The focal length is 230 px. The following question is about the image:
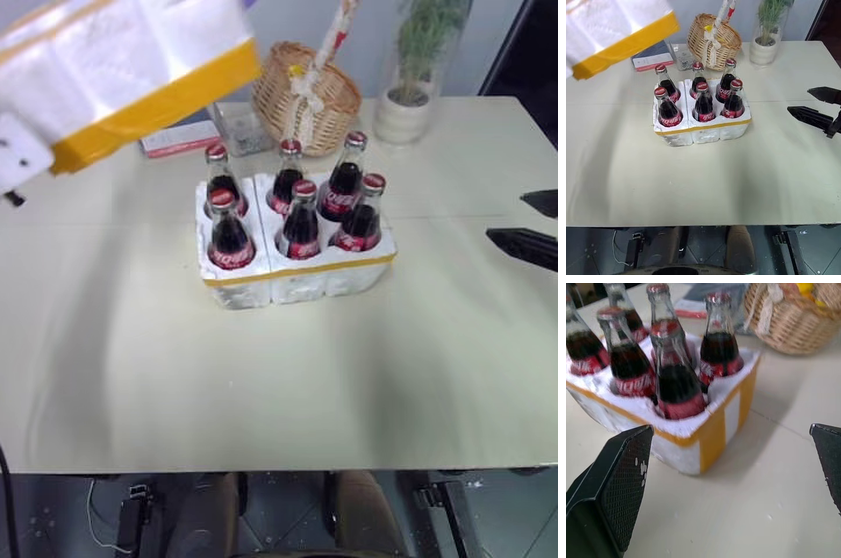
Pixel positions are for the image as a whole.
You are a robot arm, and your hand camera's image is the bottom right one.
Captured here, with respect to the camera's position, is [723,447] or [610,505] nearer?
[610,505]

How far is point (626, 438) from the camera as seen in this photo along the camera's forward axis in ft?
0.251

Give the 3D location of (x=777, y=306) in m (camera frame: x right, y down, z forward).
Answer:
(0.125, -0.193, 0.383)

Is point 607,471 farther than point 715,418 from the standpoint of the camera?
No

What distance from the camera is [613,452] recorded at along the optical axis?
7.0cm

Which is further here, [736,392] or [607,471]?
[736,392]

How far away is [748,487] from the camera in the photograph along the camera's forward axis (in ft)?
0.902

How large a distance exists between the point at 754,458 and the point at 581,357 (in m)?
0.266

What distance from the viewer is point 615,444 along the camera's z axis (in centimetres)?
7.4

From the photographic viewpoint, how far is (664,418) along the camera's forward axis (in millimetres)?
235

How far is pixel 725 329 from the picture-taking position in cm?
25.0

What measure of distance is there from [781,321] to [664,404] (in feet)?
0.915

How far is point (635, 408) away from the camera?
249mm

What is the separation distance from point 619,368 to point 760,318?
0.278 metres

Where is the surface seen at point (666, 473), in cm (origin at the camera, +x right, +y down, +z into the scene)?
(-4.9, 6.9, 29.1)

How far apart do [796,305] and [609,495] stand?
1.334 feet

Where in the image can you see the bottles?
(675, 374)

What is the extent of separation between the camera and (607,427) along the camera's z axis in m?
0.347
